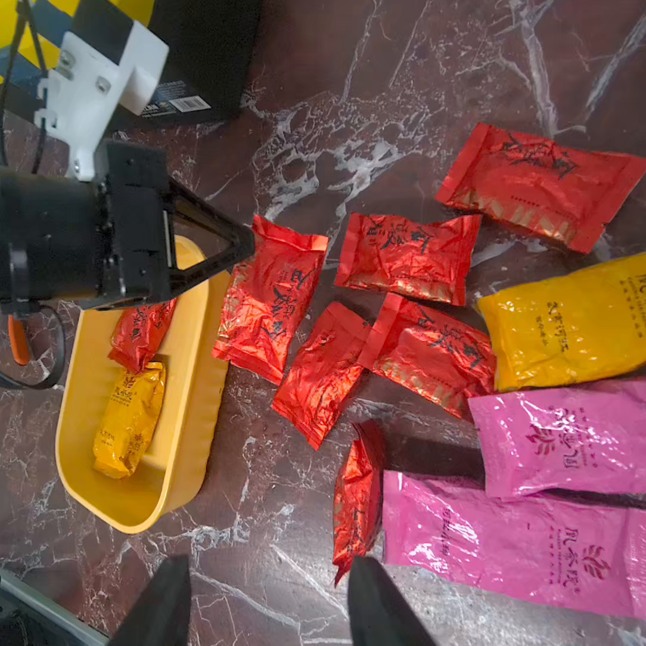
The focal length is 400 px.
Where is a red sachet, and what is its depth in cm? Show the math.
Position in the image: (556, 190)
Edge pixels: (461, 151), (620, 207)
Size in pixels = √((620 - 461)² + (207 - 151)²) = 169 px
Real size ≈ 10.0 cm
Distance from the camera = focal length · real size / size in pixels = 400 · 10.0 / 169 = 23.7 cm
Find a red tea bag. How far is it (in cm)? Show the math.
Position in the image: (326, 371)
Edge pixels: (295, 426), (356, 314)
Size in pixels = √((356 - 295)² + (426 - 314)²) = 128 px
Real size ≈ 9.8 cm
Distance from the camera = focal length · real size / size in pixels = 400 · 9.8 / 128 = 30.6 cm
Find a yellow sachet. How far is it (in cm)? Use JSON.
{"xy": [580, 326], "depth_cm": 21.9}
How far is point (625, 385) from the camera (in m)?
0.21
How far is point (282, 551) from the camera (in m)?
0.34
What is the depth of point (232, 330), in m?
0.27
